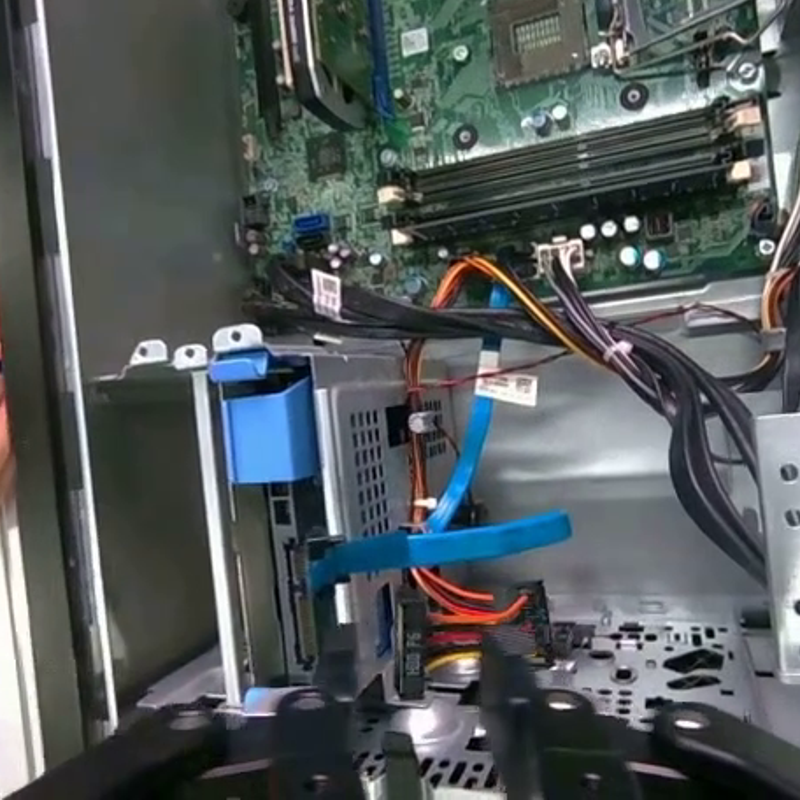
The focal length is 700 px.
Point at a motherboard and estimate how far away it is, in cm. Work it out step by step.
Location: (444, 107)
Edge pixels: (244, 129), (764, 129)
Size in the image = 764 - 244 = 520 px
True size ≈ 24.7 cm
Depth = focal length * true size / size in the image = 700 * 24.7 / 520 = 33.2 cm
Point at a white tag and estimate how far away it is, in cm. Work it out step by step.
Location: (514, 388)
Edge pixels: (477, 384), (536, 391)
Size in the image = sqrt((536 - 477)^2 + (391 - 384)^2) = 59 px
True size ≈ 2.4 cm
Depth = focal length * true size / size in the image = 700 * 2.4 / 59 = 28.5 cm
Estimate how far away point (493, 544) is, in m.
0.174
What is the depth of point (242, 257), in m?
0.360
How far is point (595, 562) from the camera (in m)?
0.328
